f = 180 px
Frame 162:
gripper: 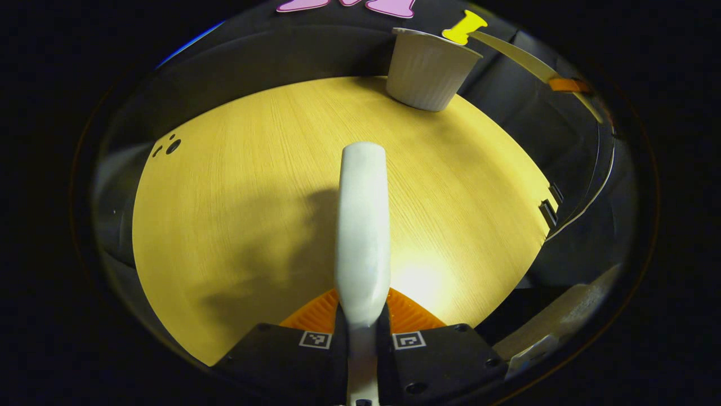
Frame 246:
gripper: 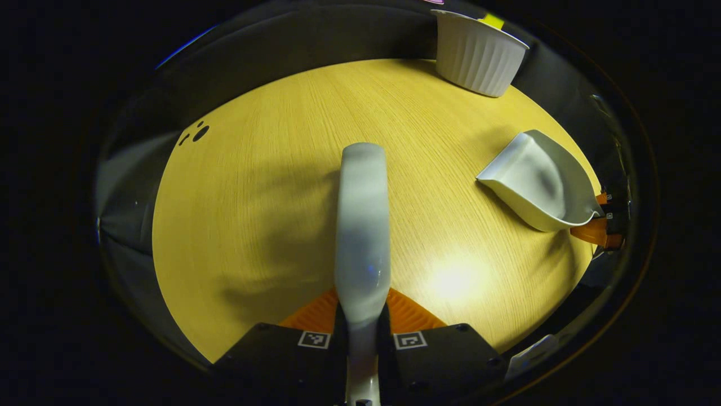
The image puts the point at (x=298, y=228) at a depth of 174 mm.
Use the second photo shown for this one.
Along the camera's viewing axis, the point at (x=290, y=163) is 203 mm out.
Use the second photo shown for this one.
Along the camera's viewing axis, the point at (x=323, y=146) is 211 mm out.
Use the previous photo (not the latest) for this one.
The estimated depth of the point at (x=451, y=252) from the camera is 158 mm.
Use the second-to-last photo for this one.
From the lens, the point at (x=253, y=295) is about 117 mm away.
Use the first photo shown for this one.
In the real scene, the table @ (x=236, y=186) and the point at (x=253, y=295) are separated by 123 mm, point to point.
